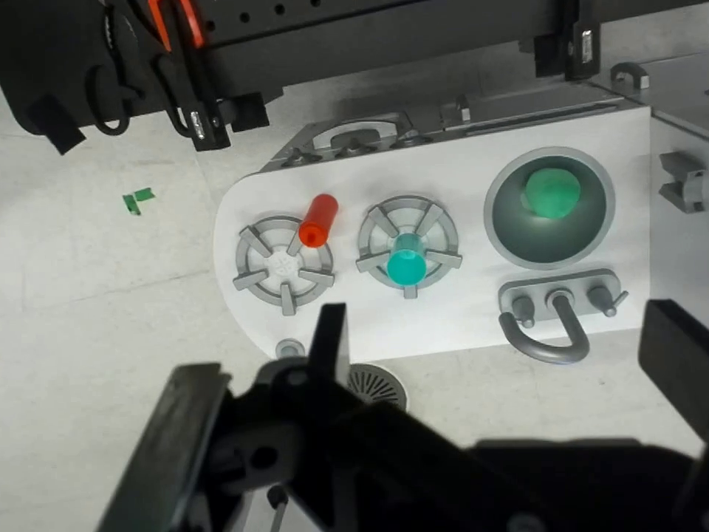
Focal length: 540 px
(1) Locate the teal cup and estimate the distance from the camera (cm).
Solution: [407, 267], 67.9 cm
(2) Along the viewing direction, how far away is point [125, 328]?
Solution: roughly 139.5 cm
